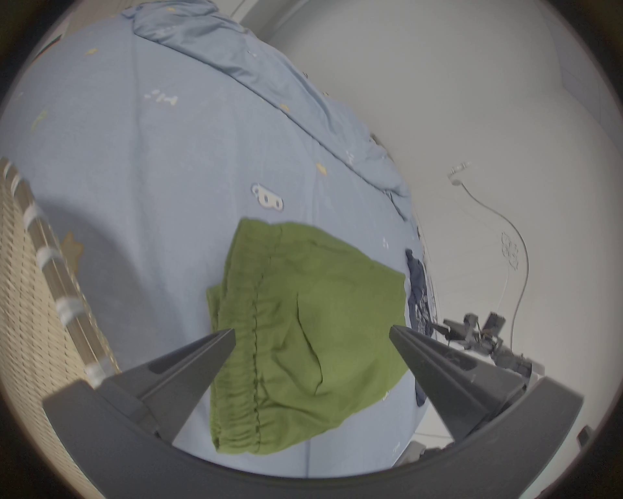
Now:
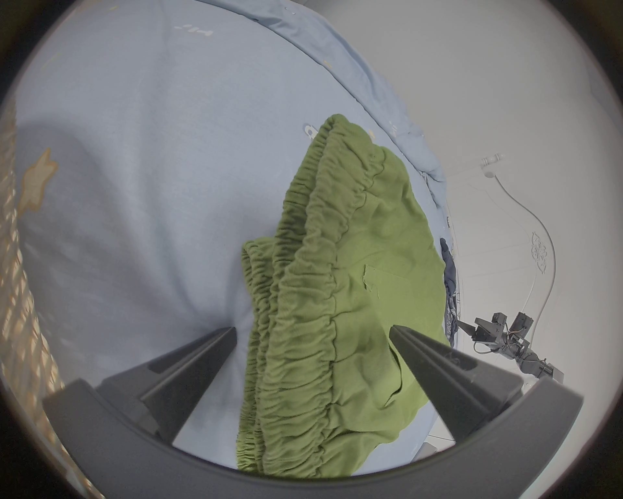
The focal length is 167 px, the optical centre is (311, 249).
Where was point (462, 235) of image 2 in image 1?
[432, 242]
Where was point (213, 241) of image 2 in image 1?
[189, 288]
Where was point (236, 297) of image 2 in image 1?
[205, 320]
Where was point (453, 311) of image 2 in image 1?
[425, 315]
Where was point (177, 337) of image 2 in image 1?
[173, 344]
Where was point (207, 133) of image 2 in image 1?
[178, 214]
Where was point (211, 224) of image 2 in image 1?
[188, 278]
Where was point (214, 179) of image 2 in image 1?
[186, 248]
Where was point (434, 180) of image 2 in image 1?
[399, 195]
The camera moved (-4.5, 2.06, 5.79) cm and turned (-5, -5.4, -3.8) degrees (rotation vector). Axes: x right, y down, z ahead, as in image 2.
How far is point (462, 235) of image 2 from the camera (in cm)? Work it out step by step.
Same point in image 1: (432, 242)
Lens distortion: too large to triangulate
Estimated depth ≈ 85.5 cm
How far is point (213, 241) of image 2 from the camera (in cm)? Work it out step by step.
Same point in image 1: (189, 288)
Lens distortion: too large to triangulate
Estimated depth ≈ 7.8 cm
